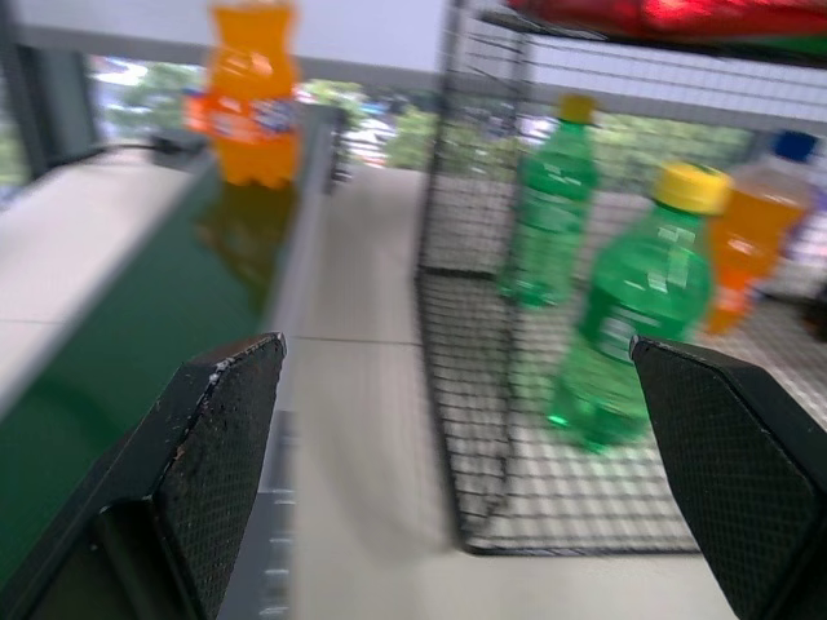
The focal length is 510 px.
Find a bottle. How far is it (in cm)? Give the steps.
Location: (653, 289)
Edge pixels: (590, 289), (694, 324)
Size in the image = √((694 − 590)² + (324 − 289)²) = 110 px
Actual size ≈ 5.0 cm
Distance = focal length × actual size / size in the image = 510 × 5.0 / 110 = 23.2 cm
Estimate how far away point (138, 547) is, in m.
0.056
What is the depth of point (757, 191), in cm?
35.2
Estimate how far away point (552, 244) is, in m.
0.386
